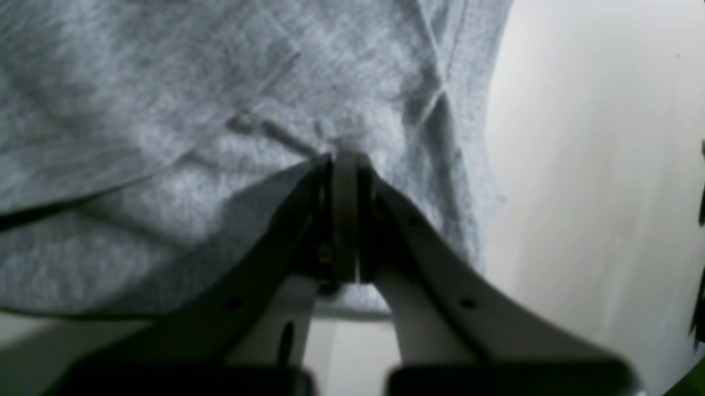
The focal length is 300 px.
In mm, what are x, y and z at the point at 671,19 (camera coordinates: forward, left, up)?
(234, -253, 143)

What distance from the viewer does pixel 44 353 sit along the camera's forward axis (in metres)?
0.08

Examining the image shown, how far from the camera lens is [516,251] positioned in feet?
0.58

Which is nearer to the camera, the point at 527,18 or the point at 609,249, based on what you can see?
the point at 527,18

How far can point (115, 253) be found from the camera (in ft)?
0.29

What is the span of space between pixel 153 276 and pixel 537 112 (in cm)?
19.4

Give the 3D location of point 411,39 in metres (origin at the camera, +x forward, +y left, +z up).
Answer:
(0.119, -0.023, 0.063)

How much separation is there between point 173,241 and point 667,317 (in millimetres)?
479

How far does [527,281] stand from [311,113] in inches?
6.56

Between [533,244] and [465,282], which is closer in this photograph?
[465,282]

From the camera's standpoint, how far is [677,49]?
24.7 centimetres

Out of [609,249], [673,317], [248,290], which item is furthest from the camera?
[673,317]

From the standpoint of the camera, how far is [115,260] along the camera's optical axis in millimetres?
89

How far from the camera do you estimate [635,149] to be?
0.23m

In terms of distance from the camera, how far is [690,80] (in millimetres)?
269

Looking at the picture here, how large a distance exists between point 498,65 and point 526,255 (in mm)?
110

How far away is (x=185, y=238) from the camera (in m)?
0.10

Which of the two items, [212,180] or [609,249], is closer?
[212,180]

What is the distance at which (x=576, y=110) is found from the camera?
0.18 meters

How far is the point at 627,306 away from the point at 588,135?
0.18 m

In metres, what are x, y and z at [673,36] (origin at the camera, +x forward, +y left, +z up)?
(0.240, -0.261, 0.132)

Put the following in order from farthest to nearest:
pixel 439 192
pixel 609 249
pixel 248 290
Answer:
1. pixel 609 249
2. pixel 439 192
3. pixel 248 290

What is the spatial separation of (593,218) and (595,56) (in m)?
0.11
